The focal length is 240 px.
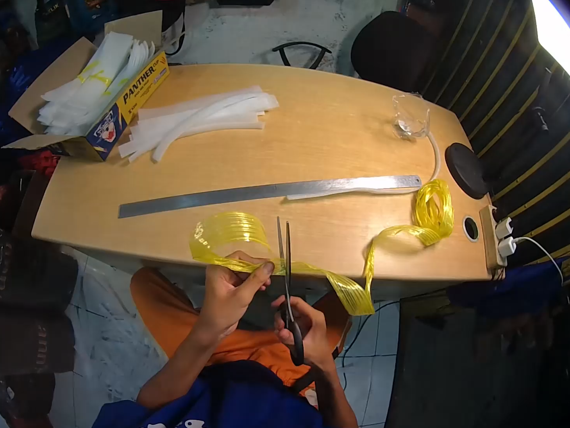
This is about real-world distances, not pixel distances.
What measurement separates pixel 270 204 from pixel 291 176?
73 mm

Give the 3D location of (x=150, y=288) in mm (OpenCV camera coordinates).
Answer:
(-375, 207, 578)

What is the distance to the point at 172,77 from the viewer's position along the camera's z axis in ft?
1.832

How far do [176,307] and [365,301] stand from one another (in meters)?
0.497

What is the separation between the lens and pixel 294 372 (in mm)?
462

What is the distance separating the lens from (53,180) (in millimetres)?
384

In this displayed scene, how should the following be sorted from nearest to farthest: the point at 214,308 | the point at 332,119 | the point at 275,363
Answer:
the point at 214,308, the point at 275,363, the point at 332,119

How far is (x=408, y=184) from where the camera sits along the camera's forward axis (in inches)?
18.95

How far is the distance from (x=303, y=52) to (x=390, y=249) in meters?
1.275

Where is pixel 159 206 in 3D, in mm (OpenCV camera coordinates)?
(-231, -16, 402)

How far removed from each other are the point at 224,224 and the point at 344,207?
26.4 centimetres

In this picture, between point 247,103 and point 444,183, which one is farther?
point 247,103

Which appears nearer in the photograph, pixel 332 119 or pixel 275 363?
pixel 275 363

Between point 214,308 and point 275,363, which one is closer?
point 214,308

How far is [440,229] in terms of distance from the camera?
395 millimetres

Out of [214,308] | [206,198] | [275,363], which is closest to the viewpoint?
[214,308]

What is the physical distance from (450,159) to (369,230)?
0.369 meters

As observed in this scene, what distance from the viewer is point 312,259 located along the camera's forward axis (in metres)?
0.392

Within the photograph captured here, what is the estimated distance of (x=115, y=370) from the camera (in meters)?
0.773

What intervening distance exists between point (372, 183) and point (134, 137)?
1.646ft

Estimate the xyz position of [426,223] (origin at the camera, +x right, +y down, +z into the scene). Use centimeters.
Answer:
(28.1, 1.3, 41.7)

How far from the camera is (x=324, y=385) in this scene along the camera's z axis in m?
0.315

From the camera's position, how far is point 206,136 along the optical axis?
470 mm
